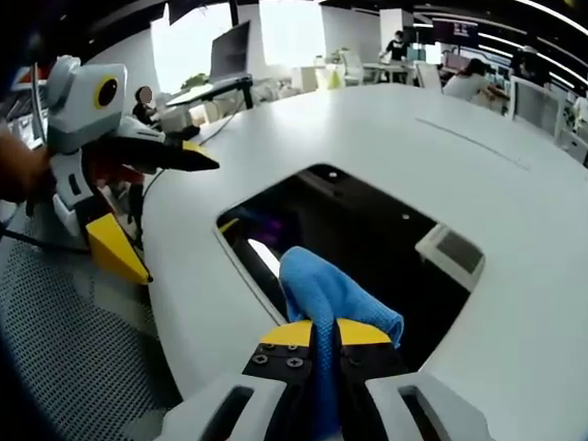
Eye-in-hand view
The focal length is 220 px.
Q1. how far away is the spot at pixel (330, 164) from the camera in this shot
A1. approximately 0.28m

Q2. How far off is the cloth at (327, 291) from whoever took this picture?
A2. approximately 0.12m

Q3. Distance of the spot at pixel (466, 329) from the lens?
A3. approximately 0.10m

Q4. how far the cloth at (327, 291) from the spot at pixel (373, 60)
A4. approximately 6.14m

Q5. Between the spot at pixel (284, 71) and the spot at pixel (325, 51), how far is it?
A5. approximately 1.14m

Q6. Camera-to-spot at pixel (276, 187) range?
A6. approximately 0.26m

